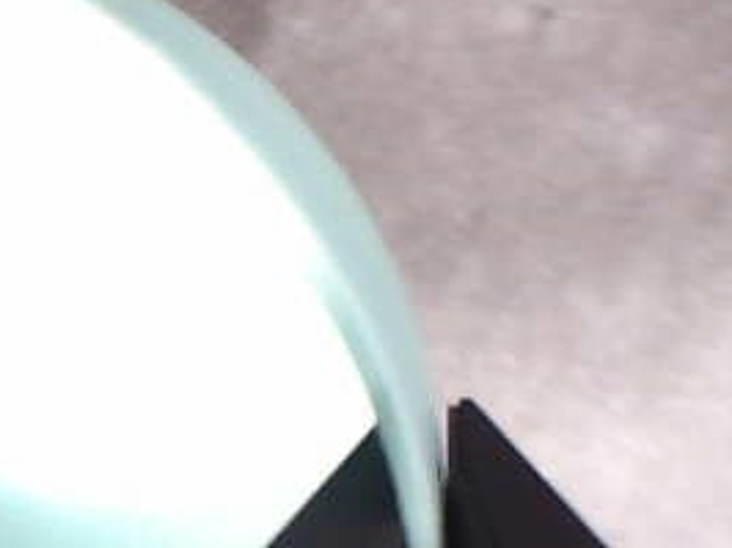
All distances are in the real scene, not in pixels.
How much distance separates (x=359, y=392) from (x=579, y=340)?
2.84 inches

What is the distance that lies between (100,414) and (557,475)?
0.09m

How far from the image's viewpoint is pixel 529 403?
210 mm

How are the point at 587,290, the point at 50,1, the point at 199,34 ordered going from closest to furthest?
the point at 50,1 < the point at 199,34 < the point at 587,290

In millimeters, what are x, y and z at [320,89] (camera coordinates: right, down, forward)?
(-8, -31, 204)

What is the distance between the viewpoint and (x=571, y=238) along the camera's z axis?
0.658 feet

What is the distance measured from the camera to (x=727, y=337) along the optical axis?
19.9cm

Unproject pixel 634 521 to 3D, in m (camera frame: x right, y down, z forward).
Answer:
(0.045, 0.041, 0.212)

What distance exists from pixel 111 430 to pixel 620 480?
0.09m

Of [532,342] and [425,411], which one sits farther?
[532,342]

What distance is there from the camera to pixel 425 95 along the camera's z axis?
200 mm

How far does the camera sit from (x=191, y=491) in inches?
6.23

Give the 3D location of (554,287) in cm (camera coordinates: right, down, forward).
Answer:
(3.1, 0.2, 20.4)

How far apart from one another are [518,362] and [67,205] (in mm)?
89

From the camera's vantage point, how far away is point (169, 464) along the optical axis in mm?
159

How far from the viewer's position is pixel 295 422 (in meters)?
0.15

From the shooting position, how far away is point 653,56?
0.620ft

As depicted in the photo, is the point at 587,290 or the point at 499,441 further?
the point at 587,290

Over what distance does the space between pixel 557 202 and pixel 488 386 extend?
34 millimetres

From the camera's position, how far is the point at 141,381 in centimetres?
15.6

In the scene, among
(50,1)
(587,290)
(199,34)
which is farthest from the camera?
(587,290)

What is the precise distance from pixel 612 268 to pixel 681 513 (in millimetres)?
43

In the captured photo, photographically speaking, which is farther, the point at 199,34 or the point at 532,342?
the point at 532,342
